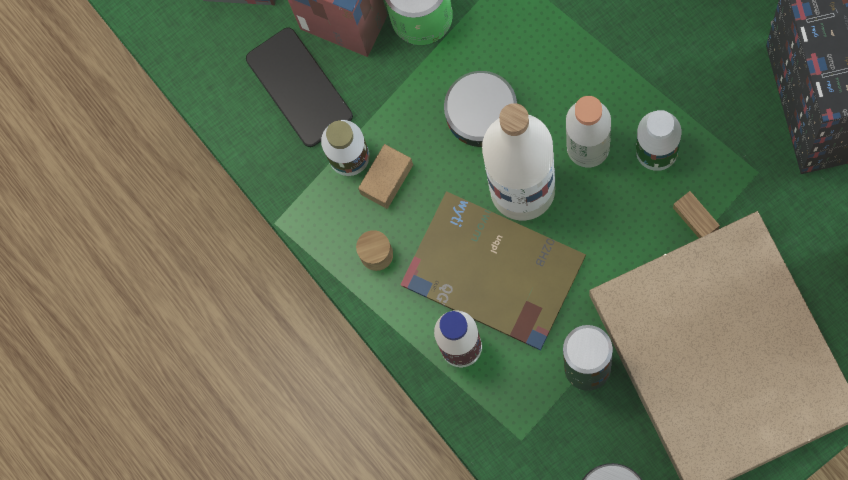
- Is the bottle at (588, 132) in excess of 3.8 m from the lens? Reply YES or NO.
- NO.
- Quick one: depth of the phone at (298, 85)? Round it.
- 2.4 m.
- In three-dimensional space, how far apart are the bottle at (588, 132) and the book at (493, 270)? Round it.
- 0.2 m.
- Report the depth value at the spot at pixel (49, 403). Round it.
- 3.0 m.
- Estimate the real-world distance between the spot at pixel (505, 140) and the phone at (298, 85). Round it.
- 0.4 m.
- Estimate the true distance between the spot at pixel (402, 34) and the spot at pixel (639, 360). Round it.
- 0.5 m.
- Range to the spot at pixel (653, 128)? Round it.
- 2.2 m.
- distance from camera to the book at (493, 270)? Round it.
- 2.3 m.
